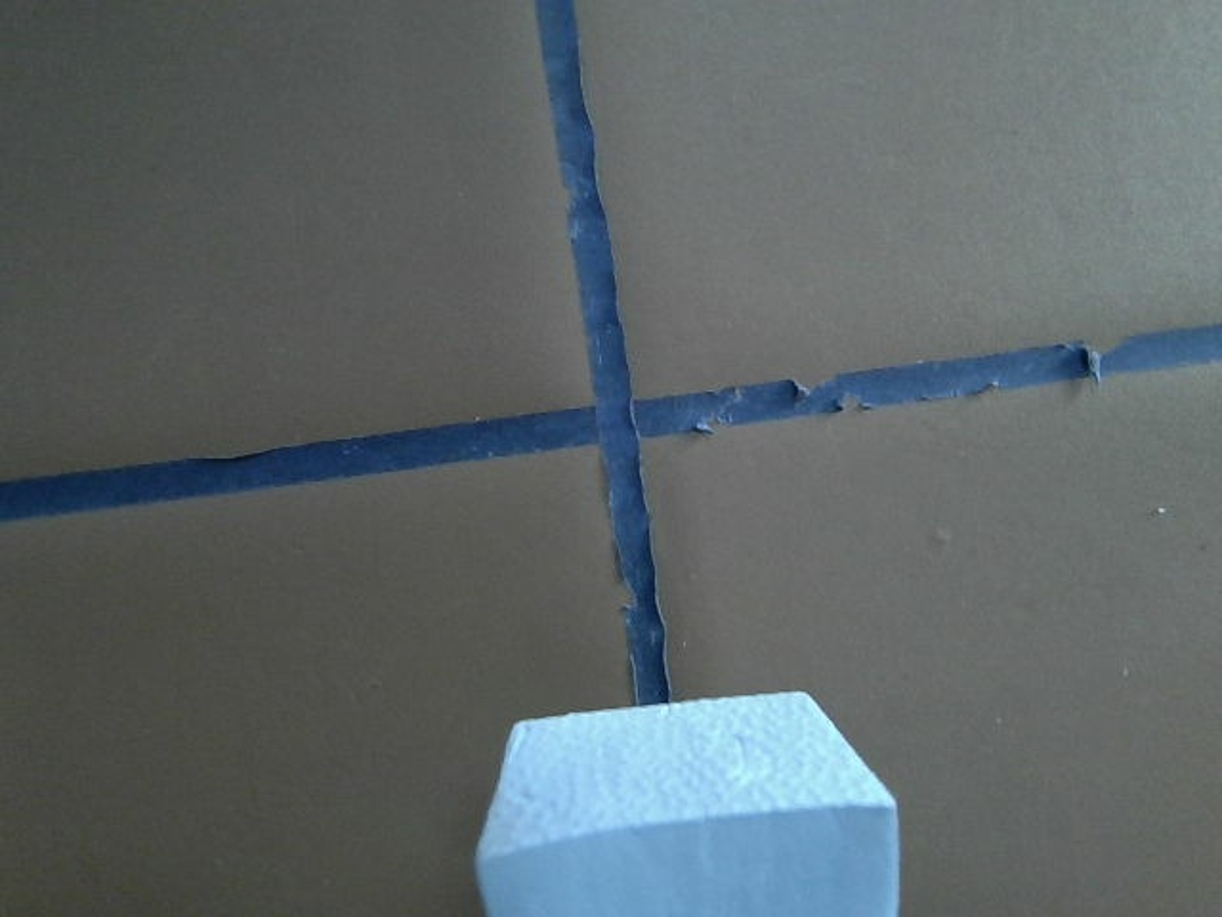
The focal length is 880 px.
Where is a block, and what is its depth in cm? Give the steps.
Location: (728, 807)
Opposite edges: (491, 805), (894, 805)
Apparent size = 894 - 491 = 403 px
Actual size ≈ 4.3 cm
Distance = focal length × actual size / apparent size = 880 × 4.3 / 403 = 9.4 cm
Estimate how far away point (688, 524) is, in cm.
22.7
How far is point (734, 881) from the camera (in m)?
0.091
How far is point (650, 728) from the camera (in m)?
0.110
